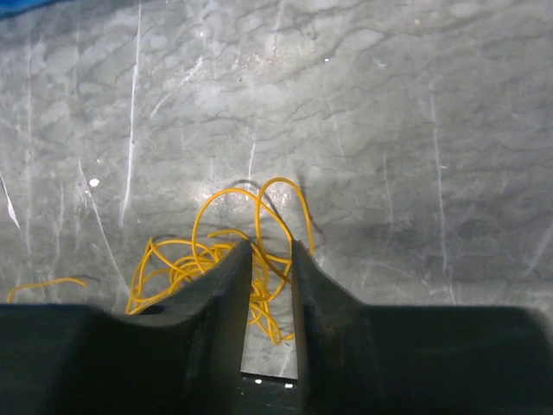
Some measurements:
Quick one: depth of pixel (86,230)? 229 mm.
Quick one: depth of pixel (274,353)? 211 mm.
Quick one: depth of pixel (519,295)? 158 mm.
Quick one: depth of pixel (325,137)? 163 mm.
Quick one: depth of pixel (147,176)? 201 mm.
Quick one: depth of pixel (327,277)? 100 mm.
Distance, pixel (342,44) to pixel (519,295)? 142 mm.
